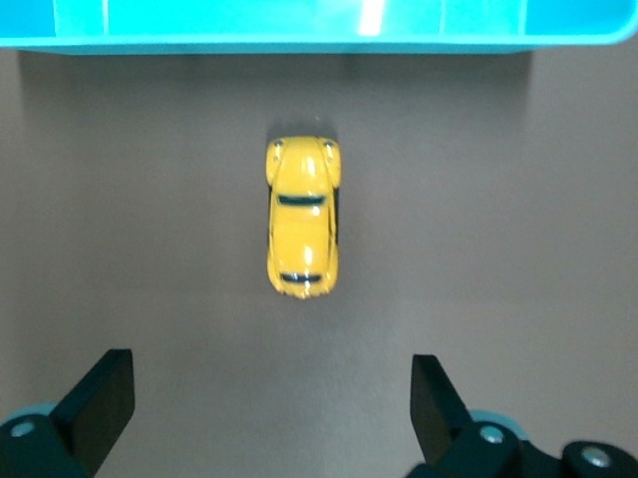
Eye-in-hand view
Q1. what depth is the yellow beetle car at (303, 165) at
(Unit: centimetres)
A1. roughly 28.9cm

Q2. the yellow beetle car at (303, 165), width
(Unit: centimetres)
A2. roughly 4.2cm

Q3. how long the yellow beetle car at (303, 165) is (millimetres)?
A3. roughly 102mm

